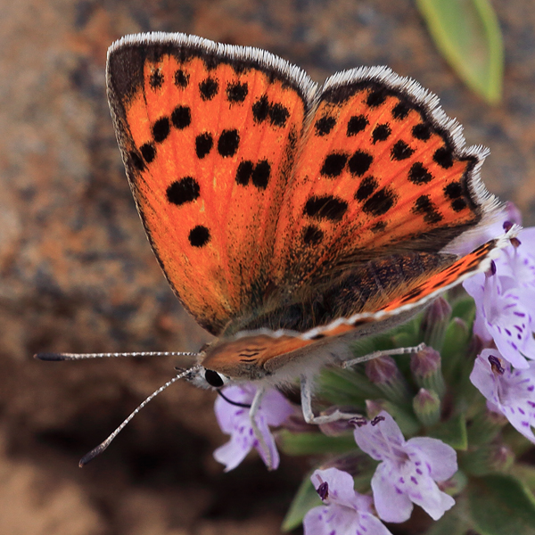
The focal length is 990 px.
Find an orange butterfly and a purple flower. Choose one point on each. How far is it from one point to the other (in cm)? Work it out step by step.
Orange butterfly: at (292, 201), depth ≈ 4.9 cm
Purple flower: at (406, 469), depth ≈ 4.6 cm
Gap across the image ≈ 1.4 cm
Depth gap = 4.9 - 4.6 = 0.3 cm
Total distance = sqrt(gap across the image^2 + depth gap^2) = sqrt(1.4^2 + 0.3^2) = 1.4 cm
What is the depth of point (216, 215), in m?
0.05
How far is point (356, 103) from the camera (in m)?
0.05
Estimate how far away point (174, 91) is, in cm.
4.7
